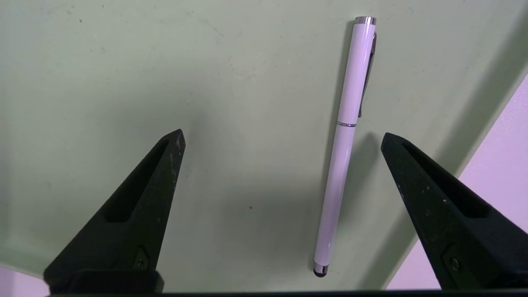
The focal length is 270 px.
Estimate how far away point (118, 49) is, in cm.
13.0
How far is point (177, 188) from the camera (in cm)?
15.0
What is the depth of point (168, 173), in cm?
10.2
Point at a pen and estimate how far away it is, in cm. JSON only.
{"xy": [346, 140], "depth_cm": 12.7}
